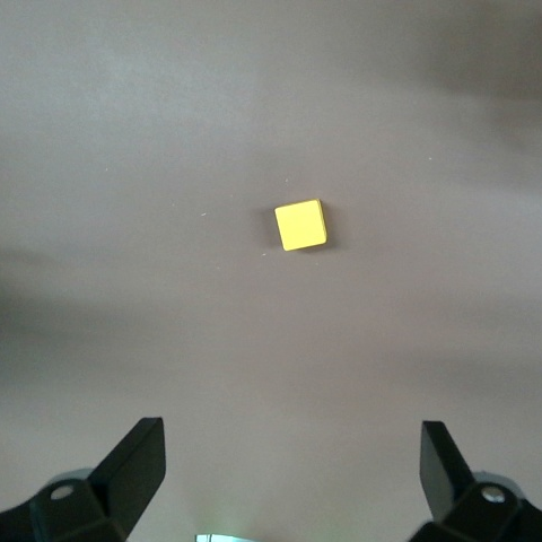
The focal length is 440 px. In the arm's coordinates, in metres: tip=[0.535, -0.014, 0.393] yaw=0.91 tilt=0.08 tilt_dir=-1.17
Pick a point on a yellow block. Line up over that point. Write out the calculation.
Yellow block: pixel (302, 224)
Where the gripper would land: (326, 261)
Offset right in the picture: about -0.025 m
Offset up in the picture: about 0.052 m
Picture right, in the arm's axes = (cos(yaw), sin(yaw)) = (cos(0.91), sin(0.91)) = (0.614, 0.790)
Picture up, in the arm's axes = (-sin(yaw), cos(yaw)) = (-0.790, 0.614)
Move = offset right * picture right + offset up * picture up = -0.025 * (0.614, 0.790) + 0.052 * (-0.790, 0.614) = (-0.056, 0.012) m
New position = tip + move = (0.535, -0.014) + (-0.056, 0.012) = (0.479, -0.002) m
Distance to move = sqrt((-0.056)^2 + 0.012^2) = 0.057 m
Already lined up (within 0.02 m)? 0.057 >= 0.02, so no
